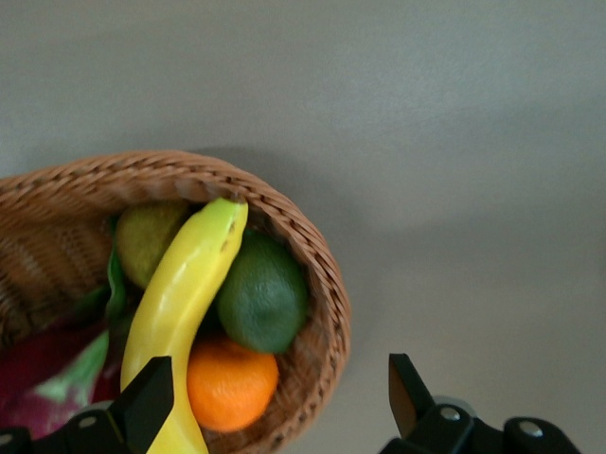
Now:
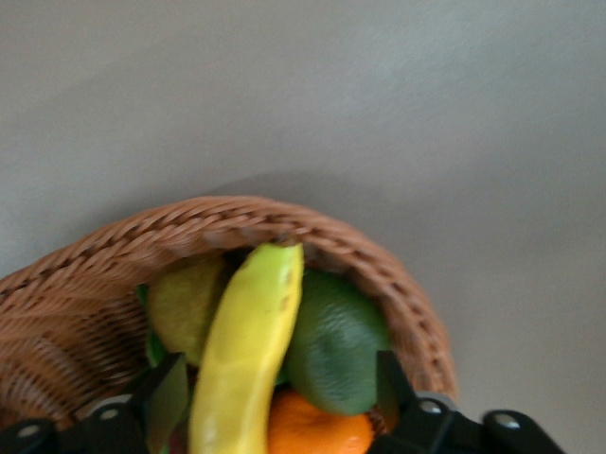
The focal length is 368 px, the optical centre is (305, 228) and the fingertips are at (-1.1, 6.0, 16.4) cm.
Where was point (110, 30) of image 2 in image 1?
out of view
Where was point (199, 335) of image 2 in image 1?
[153, 263]
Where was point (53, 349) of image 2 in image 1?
[25, 254]
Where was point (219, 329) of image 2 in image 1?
[169, 256]
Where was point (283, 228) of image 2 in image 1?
[239, 189]
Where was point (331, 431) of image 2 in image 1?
[243, 363]
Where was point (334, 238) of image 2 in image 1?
[276, 207]
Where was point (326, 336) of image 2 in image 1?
[254, 282]
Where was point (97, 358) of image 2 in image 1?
[62, 271]
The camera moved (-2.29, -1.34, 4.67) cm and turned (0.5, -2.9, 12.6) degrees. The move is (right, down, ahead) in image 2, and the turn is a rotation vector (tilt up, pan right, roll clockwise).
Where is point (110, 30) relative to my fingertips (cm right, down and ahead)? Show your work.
In image 1: out of view, so can't triangulate
Depth by eye ≈ 22.1 cm
Right of the camera ≈ -11.9 cm
Down from the camera ≈ -12.1 cm
From the fingertips = (right, down, depth) − fingertips = (-11.9, -12.1, 22.1) − (-1.1, 6.0, 16.4) = (-10.8, -18.1, 5.7) cm
Would closing now pinch that exact spot? no
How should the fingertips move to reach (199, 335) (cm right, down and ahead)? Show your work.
In image 1: (153, 263)
Lens distortion: small
Corrected for the turn = (153, 263) rotated by (-0.5, 2.9, -12.6) degrees = (185, 295)
Parallax in y = 295 − 335 = -40 px
Pixels from centre = 295 − 228 = 67 px
Depth = (focal length × move down − pixels from centre × move ahead) ÷ parallax = (368 × (-1.34) − 67 × 4.67) ÷ (-40) = (-493.12 − 312.89) ÷ (-40) = -806.01 ÷ (-40) = 20.2 cm
Right of the camera = (x − centre x) × depth ÷ focal length = (199 − 305) × 20.2 ÷ 368 = -5.8 cm
Down from the camera = (y − centre y) × depth ÷ focal length = (335 − 228) × 20.2 ÷ 368 = 5.9 cm
From the fingertips = (right, down, depth) − fingertips = (-5.8, 5.9, 20.2) − (-1.1, 6.0, 16.4) = (-4.7, -0.1, 3.8) cm
Would closing now pinch that exact spot? no
